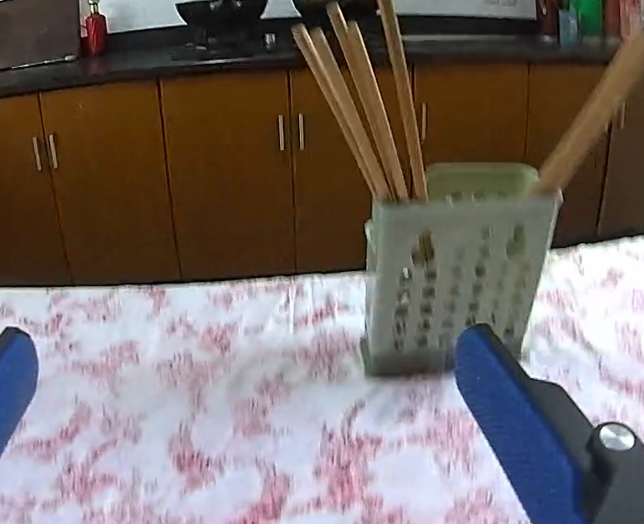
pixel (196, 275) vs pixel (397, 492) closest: pixel (397, 492)
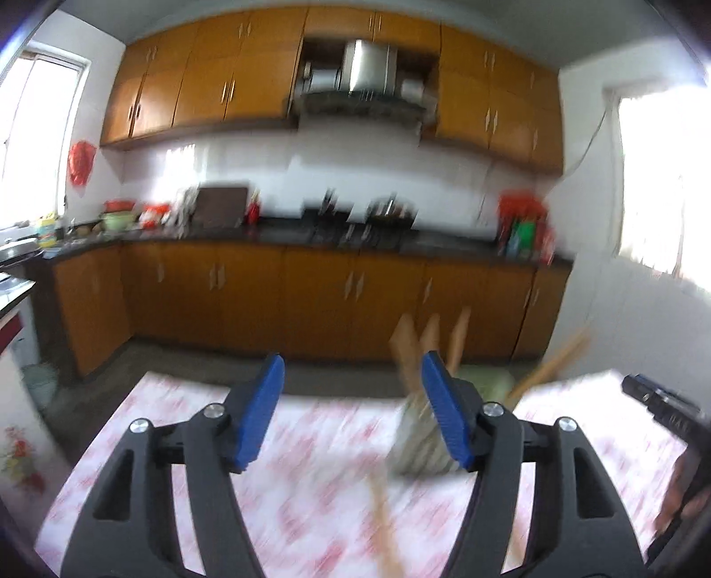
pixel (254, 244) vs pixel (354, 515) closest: pixel (354, 515)
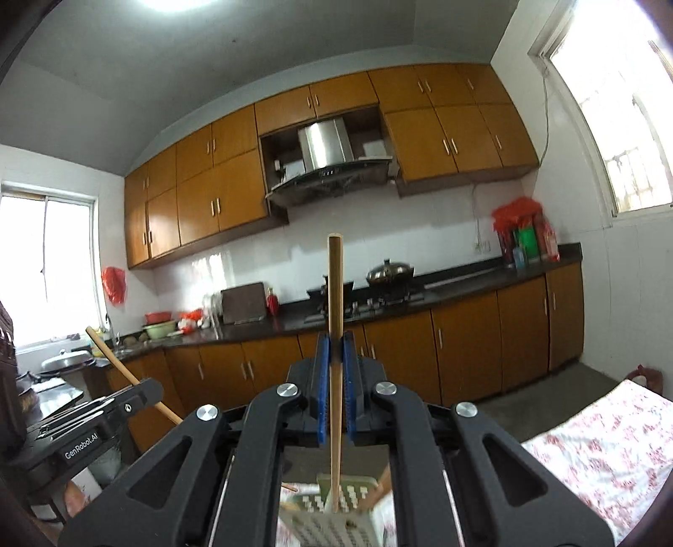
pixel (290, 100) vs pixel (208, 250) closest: pixel (290, 100)
